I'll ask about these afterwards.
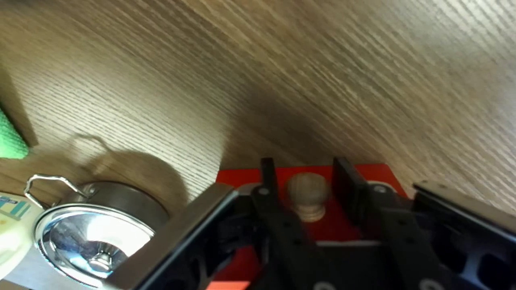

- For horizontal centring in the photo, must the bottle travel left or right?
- Right.
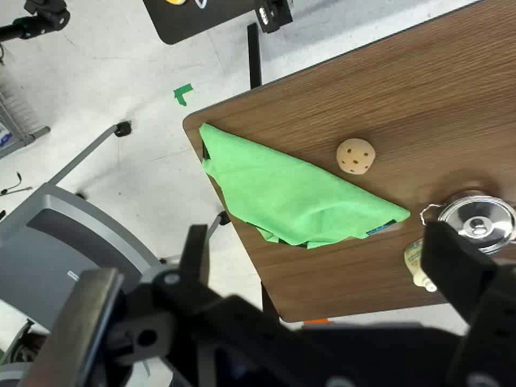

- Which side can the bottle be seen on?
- Right.
